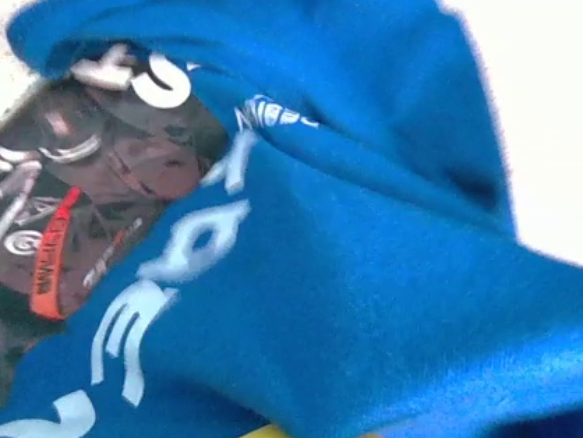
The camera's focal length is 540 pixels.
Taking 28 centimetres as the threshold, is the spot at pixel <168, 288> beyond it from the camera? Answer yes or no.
no
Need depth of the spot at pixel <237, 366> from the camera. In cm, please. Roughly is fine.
10
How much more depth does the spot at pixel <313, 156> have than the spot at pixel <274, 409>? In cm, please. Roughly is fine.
7
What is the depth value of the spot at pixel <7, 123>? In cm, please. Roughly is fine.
21
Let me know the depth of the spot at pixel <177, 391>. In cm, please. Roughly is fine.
11
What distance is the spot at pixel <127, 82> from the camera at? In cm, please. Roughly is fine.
21
